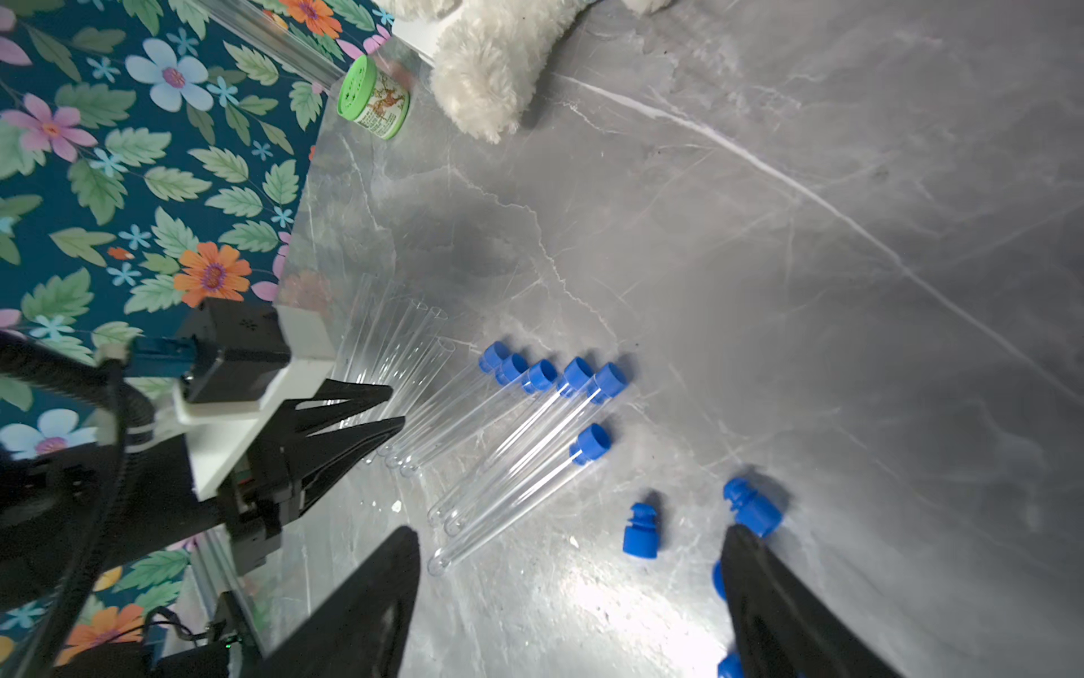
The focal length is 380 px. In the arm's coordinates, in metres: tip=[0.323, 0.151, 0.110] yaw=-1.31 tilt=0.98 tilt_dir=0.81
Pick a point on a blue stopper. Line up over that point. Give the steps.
Blue stopper: at (641, 533)
Spot straight below the gripper: (698, 514)
Offset right in the image ≈ -0.023 m
Offset up in the image ≈ -0.007 m
Image right, in the arm's axes = (cos(yaw), sin(yaw)) = (cos(-1.31), sin(-1.31)) = (0.258, -0.966)
Image up, in the arm's axes = (-sin(yaw), cos(yaw)) = (0.966, 0.258)
Move = offset right × image right + offset up × image up = -0.023 × (0.258, -0.966) + (-0.007) × (0.966, 0.258) = (-0.013, 0.020) m
New position = tip + move = (0.323, 0.151) + (-0.013, 0.020) = (0.310, 0.171) m
Distance to move = √((-0.013)² + 0.020²) = 0.024 m
Already lined up (within 0.02 m)? 0.024 ≥ 0.02, so no
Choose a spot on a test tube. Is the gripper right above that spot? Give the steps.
Test tube: at (569, 457)
Spot straight below the gripper: (698, 514)
Offset right in the image ≈ -0.069 m
Offset up in the image ≈ 0.024 m
Image right, in the arm's axes = (cos(yaw), sin(yaw)) = (cos(-1.31), sin(-1.31)) = (0.258, -0.966)
Image up, in the arm's axes = (-sin(yaw), cos(yaw)) = (0.966, 0.258)
Move = offset right × image right + offset up × image up = -0.069 × (0.258, -0.966) + 0.024 × (0.966, 0.258) = (0.005, 0.073) m
New position = tip + move = (0.323, 0.151) + (0.005, 0.073) = (0.328, 0.224) m
Distance to move = √(0.005² + 0.073²) = 0.073 m
Lined up (within 0.02 m)? 0.073 ≥ 0.02, so no
